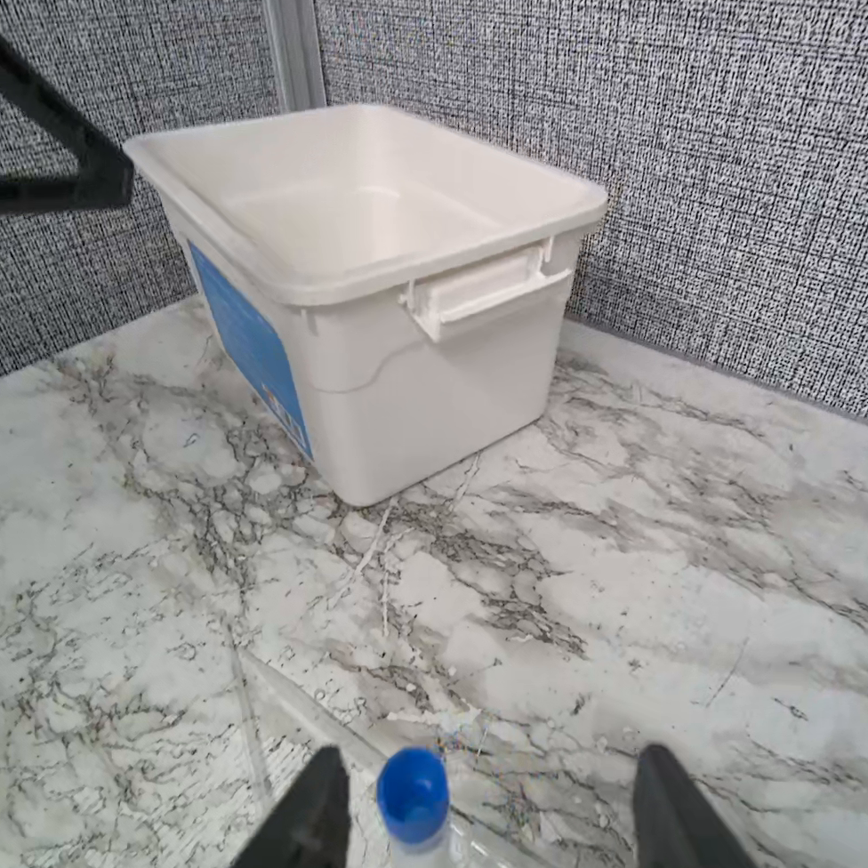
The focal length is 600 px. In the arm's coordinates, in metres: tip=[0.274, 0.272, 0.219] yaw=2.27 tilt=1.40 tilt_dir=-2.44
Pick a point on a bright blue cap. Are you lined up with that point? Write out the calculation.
Bright blue cap: pixel (413, 795)
Spot straight below the gripper: below the image
Gap right in the image ≈ -0.016 m
Gap up in the image ≈ 0.016 m
Image right, in the arm's axes = (cos(yaw), sin(yaw)) = (cos(2.27), sin(2.27)) = (-0.644, 0.765)
Image up, in the arm's axes = (-sin(yaw), cos(yaw)) = (-0.765, -0.644)
Move = gap right × image right + gap up × image up = -0.016 × (-0.644, 0.765) + 0.016 × (-0.765, -0.644) = (-0.002, -0.023) m
Target = tip + move = (0.274, 0.272) + (-0.002, -0.023) = (0.272, 0.249) m
Length of the move = √((-0.002)² + (-0.023)²) = 0.023 m
Lined up (within 0.02 m)? 0.023 ≥ 0.02, so no
